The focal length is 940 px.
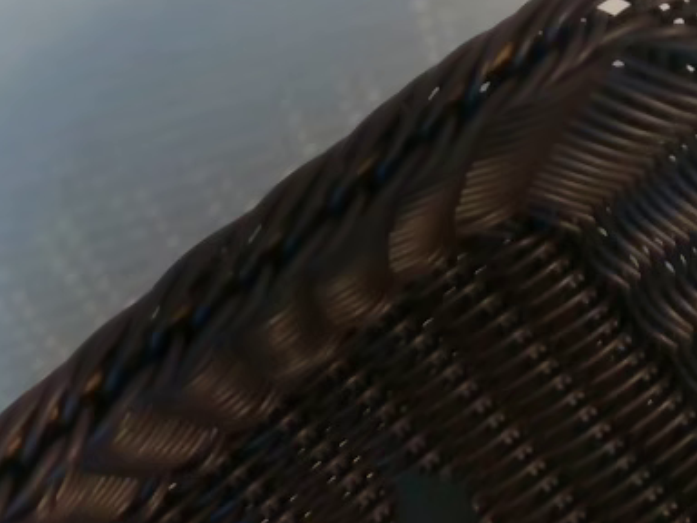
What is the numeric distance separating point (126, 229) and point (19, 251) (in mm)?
29

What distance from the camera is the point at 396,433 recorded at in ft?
0.85

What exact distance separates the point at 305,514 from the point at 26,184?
0.385 feet

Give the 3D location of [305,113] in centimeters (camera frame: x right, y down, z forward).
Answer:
(-1.2, -4.1, 25.7)

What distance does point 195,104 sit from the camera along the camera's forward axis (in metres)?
0.25

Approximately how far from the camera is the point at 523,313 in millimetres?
261

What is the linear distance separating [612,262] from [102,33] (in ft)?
0.50

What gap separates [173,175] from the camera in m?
0.25

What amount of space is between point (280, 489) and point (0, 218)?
0.10m

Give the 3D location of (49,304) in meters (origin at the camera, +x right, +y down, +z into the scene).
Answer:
(-0.081, 0.012, 0.250)

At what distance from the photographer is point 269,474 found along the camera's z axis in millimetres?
256

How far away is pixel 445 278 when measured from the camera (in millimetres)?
258

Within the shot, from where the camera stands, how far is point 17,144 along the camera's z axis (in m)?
0.25

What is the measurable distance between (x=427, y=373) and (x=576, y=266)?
50mm

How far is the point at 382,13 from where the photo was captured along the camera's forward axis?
258 millimetres

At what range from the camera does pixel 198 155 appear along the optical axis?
0.830 feet

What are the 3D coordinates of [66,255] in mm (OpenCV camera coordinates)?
(-76, -2, 250)

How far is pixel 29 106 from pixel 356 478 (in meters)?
0.13
